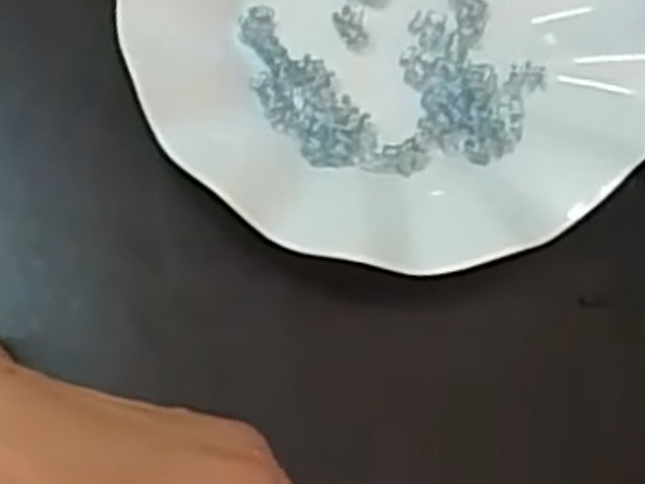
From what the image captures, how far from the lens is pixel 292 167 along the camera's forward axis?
0.362 m

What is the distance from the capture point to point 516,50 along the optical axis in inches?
15.40

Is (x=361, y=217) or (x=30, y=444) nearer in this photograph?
(x=30, y=444)

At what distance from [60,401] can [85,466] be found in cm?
2.4

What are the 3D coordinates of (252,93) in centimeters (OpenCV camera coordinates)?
(-2.5, -5.1, 37.2)

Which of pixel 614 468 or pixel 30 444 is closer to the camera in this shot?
pixel 30 444

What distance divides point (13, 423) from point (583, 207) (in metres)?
0.200

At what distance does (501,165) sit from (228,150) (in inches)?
3.69

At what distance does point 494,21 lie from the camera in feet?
1.294

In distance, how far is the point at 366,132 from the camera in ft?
1.226

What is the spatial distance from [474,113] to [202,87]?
0.311 feet

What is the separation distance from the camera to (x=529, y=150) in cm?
37.7

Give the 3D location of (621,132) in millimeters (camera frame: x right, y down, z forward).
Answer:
(99, -36, 373)

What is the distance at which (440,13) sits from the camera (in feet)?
1.285

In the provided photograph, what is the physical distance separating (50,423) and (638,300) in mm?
213

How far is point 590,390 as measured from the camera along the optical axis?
37.0 cm

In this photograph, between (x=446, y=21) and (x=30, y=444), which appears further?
(x=446, y=21)

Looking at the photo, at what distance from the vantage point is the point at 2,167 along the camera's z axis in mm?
354

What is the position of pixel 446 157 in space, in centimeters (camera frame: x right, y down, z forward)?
(4.2, -2.9, 37.8)

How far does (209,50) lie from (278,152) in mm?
44

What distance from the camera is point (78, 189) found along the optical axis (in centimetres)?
35.8
